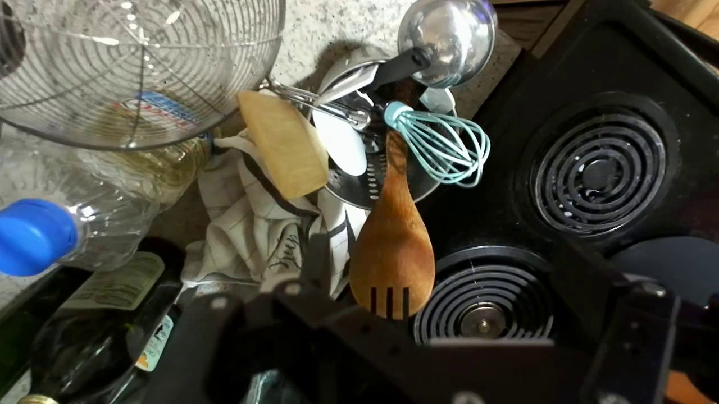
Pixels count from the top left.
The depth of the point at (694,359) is 11.4 cm.
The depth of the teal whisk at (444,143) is 29.2 cm.
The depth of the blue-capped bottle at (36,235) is 23.3 cm.
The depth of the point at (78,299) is 41.7 cm.
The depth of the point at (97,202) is 26.8 cm.
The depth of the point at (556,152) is 46.2 cm.
